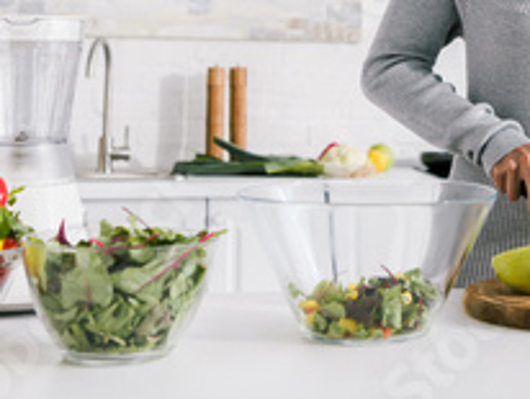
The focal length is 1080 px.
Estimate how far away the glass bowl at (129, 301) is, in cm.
84.2
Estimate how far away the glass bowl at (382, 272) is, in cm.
93.4
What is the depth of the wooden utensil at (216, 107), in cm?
304.5
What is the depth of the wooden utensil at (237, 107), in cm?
306.2
